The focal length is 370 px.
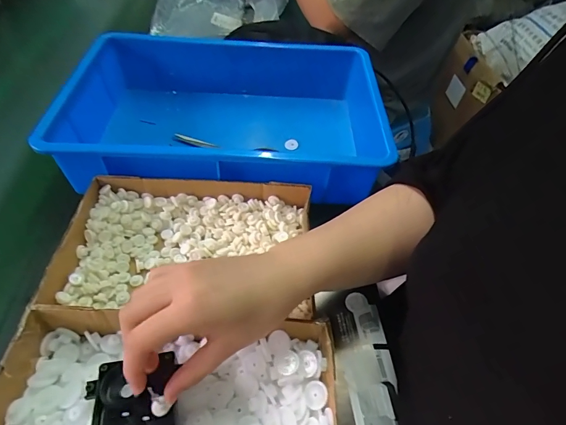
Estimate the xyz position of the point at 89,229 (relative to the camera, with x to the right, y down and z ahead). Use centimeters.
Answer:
(-20.7, 1.8, 39.1)

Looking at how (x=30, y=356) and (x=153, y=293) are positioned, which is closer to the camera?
(x=153, y=293)

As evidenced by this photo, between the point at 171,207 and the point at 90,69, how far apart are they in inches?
10.08

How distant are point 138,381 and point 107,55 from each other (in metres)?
0.470

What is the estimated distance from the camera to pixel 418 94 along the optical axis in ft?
2.847

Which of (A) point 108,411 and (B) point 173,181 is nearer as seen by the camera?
(A) point 108,411

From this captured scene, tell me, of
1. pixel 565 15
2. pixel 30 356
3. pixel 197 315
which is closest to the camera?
pixel 197 315

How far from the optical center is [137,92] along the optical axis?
1.890 feet

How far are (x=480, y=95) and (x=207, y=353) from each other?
1315mm

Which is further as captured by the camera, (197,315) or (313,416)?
(313,416)

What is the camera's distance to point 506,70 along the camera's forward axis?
3.930 feet

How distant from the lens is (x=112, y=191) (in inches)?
16.46

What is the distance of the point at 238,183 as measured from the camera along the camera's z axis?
1.405 feet

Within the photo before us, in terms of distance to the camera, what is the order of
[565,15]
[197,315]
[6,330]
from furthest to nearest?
[565,15]
[6,330]
[197,315]

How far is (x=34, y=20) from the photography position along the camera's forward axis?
1.002 m

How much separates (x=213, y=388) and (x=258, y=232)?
0.165m

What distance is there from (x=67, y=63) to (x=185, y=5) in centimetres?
63.4

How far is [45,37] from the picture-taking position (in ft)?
3.517

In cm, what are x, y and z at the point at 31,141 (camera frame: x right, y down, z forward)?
(-26.3, -7.4, 38.3)

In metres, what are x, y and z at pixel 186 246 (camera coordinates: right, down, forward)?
(-0.109, 0.038, 0.411)

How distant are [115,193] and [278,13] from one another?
1.728 ft

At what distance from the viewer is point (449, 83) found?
1377 mm

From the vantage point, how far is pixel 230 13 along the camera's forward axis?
2.465 feet
